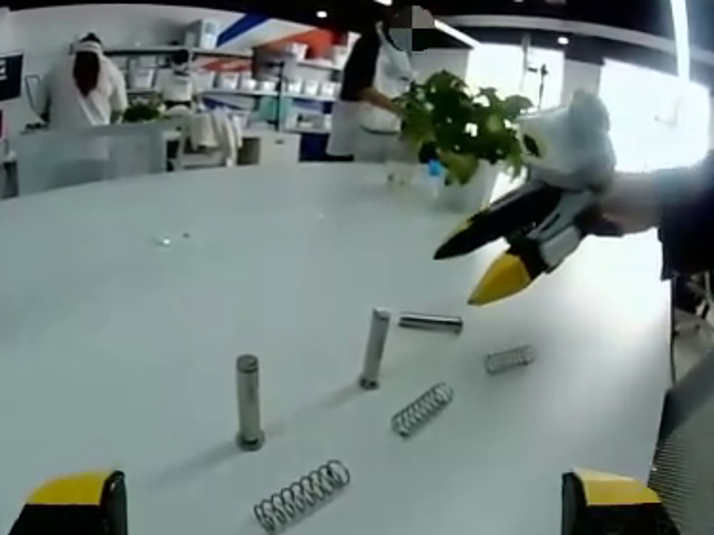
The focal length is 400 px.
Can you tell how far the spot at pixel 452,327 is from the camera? 376 mm.
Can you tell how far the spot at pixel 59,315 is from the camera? 298 mm.
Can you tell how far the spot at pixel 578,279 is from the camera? 596 mm.
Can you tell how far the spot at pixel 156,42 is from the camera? 3380 mm.
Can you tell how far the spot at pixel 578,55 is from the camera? 3637 mm.
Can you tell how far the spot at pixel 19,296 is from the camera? 312 mm.
